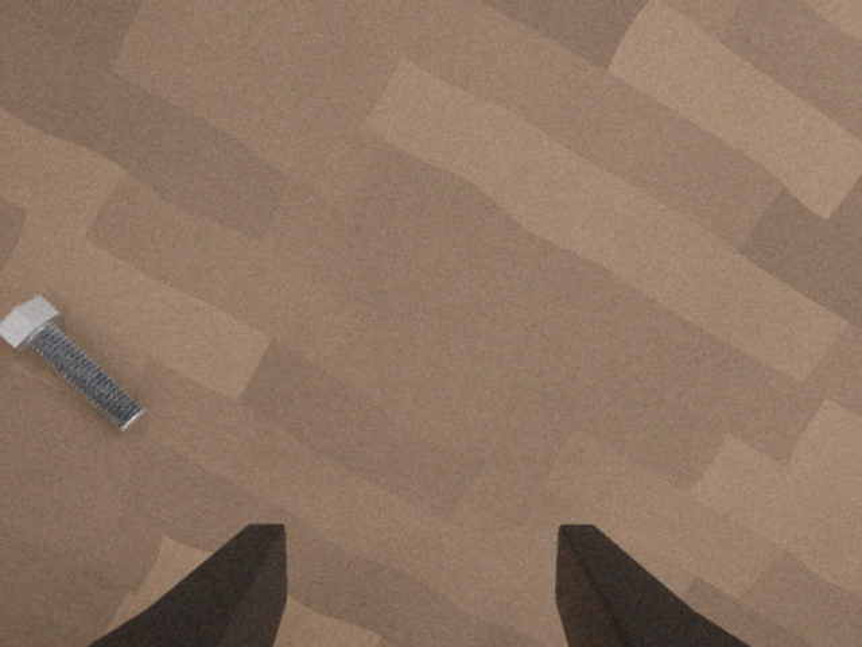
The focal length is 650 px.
Tell me whether the bolt at (68, 359) is left or right of the end effector. Tell me briefly.
Answer: My answer: left.
How far must you still advance to be level with the bolt at (68, 359) (cm)? Roughly is fine. Tell me briefly.
Answer: 5 cm along the approach axis.
lateral offset of pixel (803, 302) from the gripper fingers (cm)? Roughly is fine. Answer in a sentence.
Answer: My estimate is 10 cm right.
What is the forward (approach-axis) distance from the jaw tips to pixel (803, 302) (cm)? Roughly is fine. Tell me briefly.
Answer: About 6 cm, forward only.
distance camera pixel (290, 622)
Measure in cm. Roughly is fine. Tell me briefly.
Answer: 18 cm, roughly.
Which side would I find pixel (810, 461) on relative to my fingers, left or right? Tell me briefly.
Answer: Looks like right.
how about the bolt at (68, 359), up or down from the gripper's centerline in the gripper cam? Answer in a sentence.
Answer: Camera frame says up.
